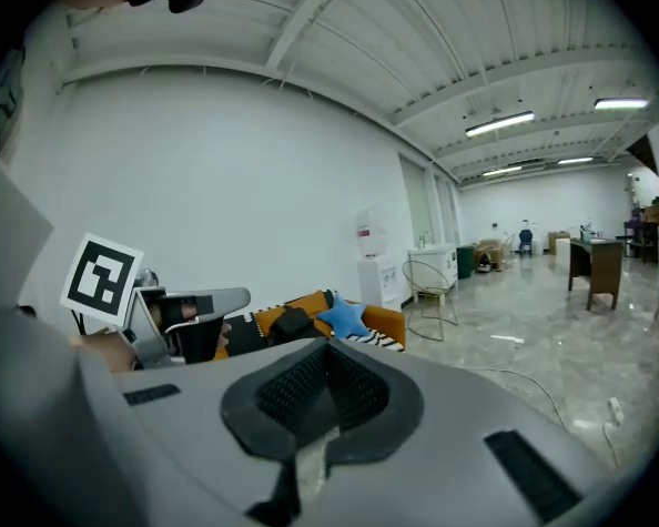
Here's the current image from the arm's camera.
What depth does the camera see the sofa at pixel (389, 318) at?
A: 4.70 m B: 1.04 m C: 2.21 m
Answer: B
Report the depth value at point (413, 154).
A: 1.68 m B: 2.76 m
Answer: B
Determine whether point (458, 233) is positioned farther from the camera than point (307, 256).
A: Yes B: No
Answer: A
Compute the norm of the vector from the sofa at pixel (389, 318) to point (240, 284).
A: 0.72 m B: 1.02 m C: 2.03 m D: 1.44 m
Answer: B
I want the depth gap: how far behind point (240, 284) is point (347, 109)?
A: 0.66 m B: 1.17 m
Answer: A
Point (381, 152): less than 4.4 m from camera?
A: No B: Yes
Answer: B
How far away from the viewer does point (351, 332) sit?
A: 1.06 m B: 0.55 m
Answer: A
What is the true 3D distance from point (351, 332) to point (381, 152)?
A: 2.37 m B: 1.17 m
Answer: A
